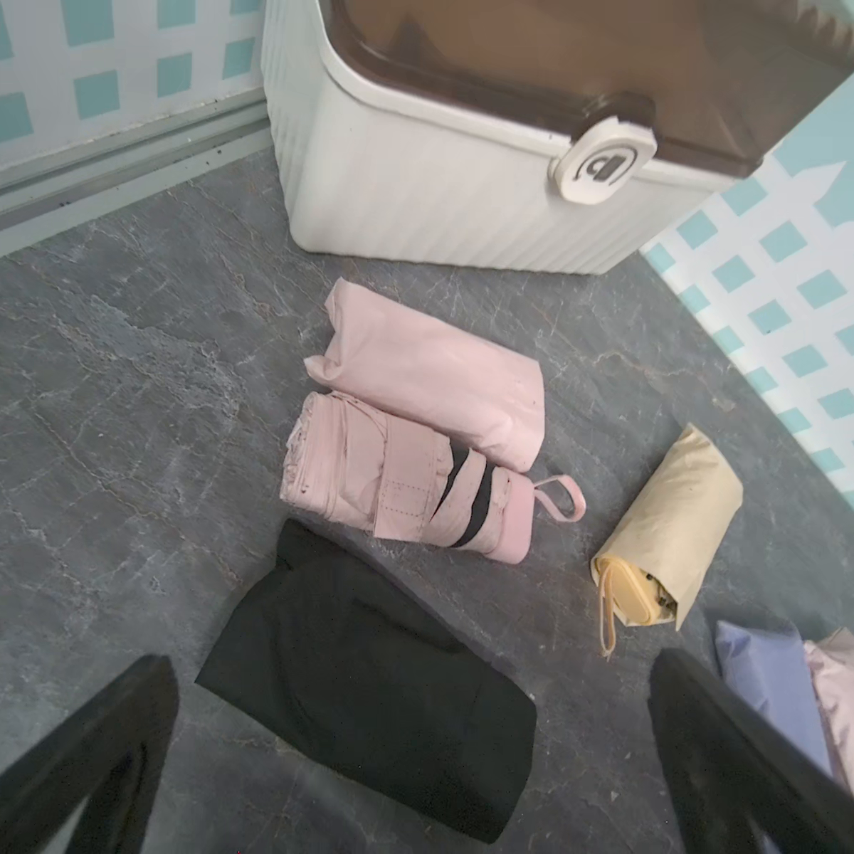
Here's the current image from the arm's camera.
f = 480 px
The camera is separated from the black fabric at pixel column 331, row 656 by 238mm.
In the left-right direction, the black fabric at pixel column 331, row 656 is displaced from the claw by 37mm to the left.
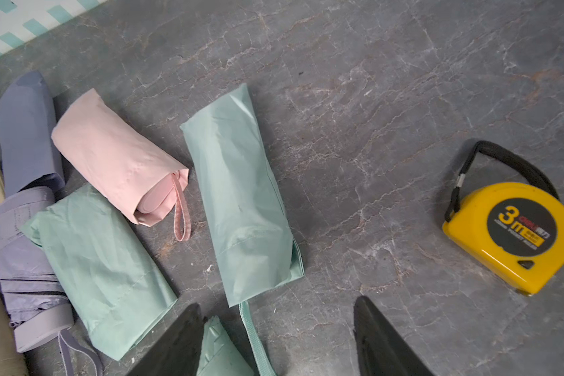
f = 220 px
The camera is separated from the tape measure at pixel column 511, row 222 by 146mm.
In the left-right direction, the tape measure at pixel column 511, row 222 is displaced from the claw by 154mm to the right.
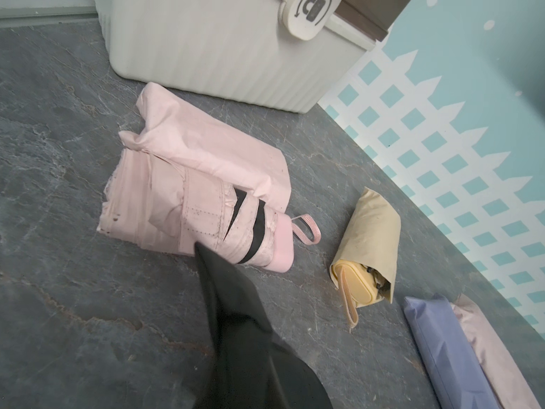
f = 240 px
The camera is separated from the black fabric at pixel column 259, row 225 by 189mm.
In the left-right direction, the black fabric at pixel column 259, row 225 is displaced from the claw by 17mm to the right.
